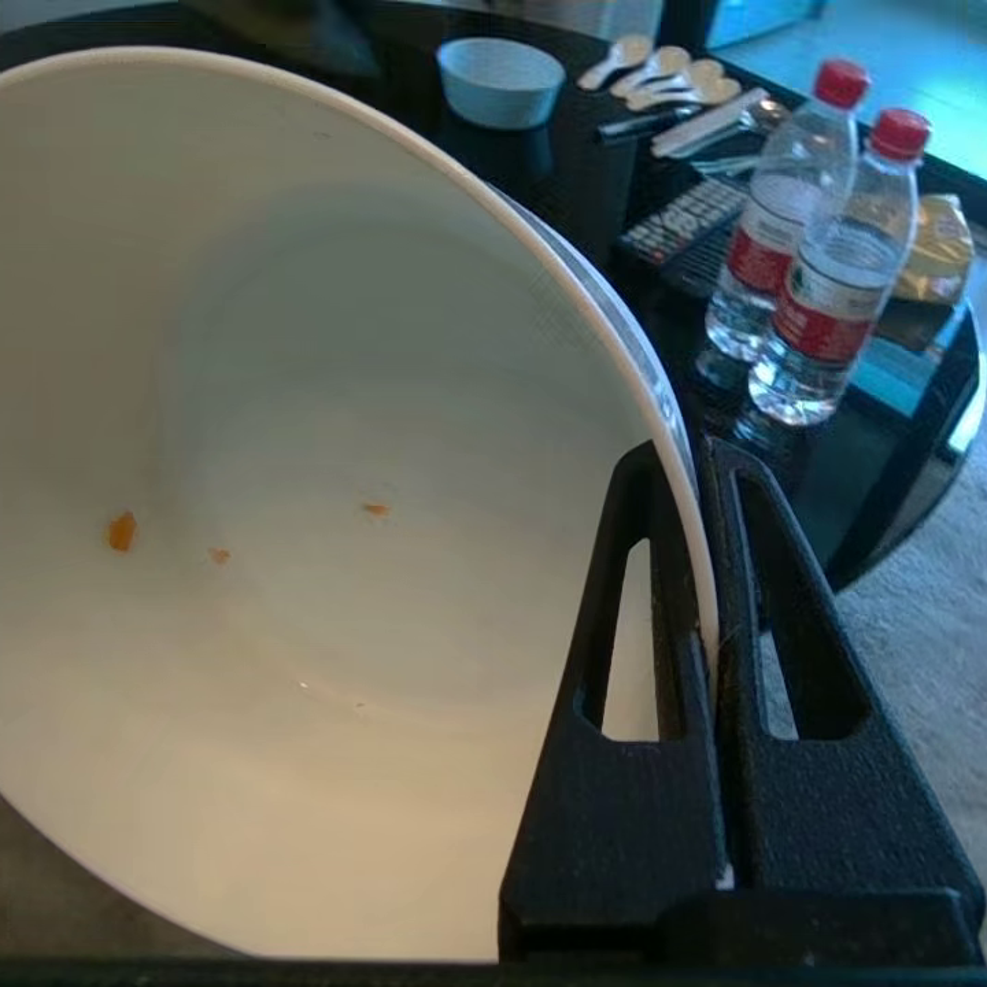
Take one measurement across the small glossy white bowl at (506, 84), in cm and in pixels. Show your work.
Real size ≈ 11.4 cm
Opposite edges: (443, 84), (562, 84)
Size in the image = 562 − 443 = 119 px
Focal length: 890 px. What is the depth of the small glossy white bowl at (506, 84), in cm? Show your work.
Distance from the camera = focal length × real size ÷ size in the image = 890 × 11.4 ÷ 119 = 85.3 cm
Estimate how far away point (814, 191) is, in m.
0.572
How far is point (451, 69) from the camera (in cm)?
83.8
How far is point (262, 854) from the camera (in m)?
0.143
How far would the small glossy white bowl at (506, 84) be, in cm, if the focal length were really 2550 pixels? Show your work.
Distance from the camera = focal length × real size ÷ size in the image = 2550 × 11.4 ÷ 119 = 244.3 cm
